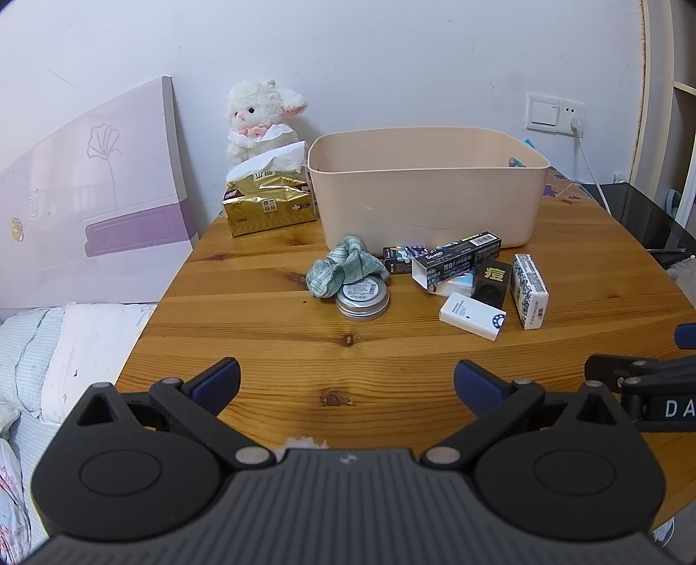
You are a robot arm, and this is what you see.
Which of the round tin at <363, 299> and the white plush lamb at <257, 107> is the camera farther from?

The white plush lamb is the more distant one.

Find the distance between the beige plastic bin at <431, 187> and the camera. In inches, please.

I'd say 12.6in.

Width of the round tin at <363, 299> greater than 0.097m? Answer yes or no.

no

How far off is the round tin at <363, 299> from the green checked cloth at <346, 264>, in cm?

Somewhere around 3.8cm.

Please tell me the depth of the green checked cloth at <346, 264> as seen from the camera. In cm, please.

Estimated at 31.4cm.

